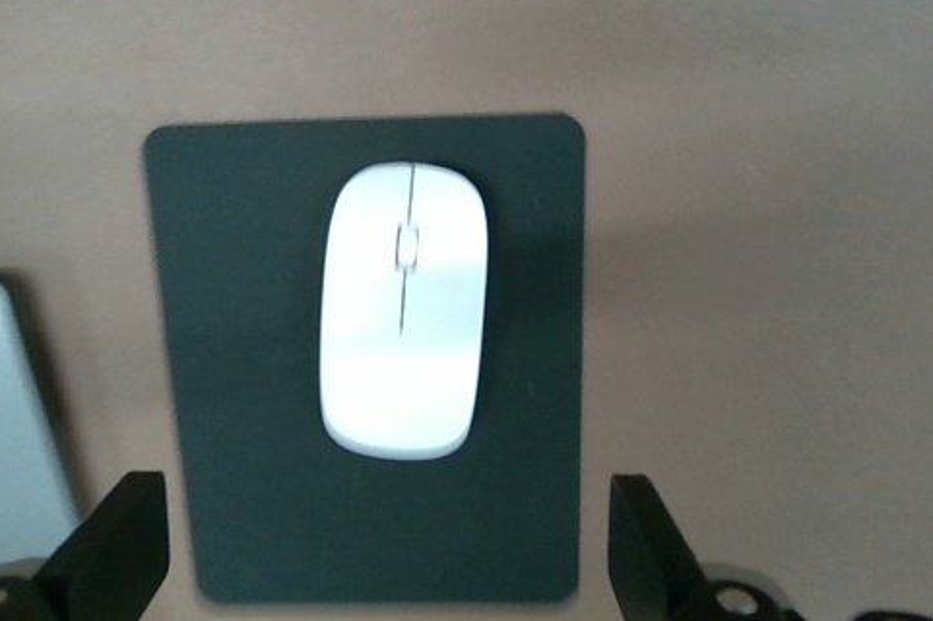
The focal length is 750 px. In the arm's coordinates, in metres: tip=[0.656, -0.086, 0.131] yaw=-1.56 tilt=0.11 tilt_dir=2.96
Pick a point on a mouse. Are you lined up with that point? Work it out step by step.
Mouse: at (404, 305)
Where the gripper would land: (412, 343)
Offset right in the image ≈ -0.003 m
Offset up in the image ≈ 0.014 m
Image right, in the arm's axes = (cos(yaw), sin(yaw)) = (cos(-1.56), sin(-1.56)) = (0.011, -1.000)
Image up, in the arm's axes = (-sin(yaw), cos(yaw)) = (1.000, 0.011)
Move = offset right × image right + offset up × image up = -0.003 × (0.011, -1.000) + 0.014 × (1.000, 0.011) = (0.014, 0.003) m
New position = tip + move = (0.656, -0.086) + (0.014, 0.003) = (0.670, -0.083) m
Distance to move = √(0.014² + 0.003²) = 0.014 m
Lined up (within 0.02 m)? 0.014 < 0.02, so yes
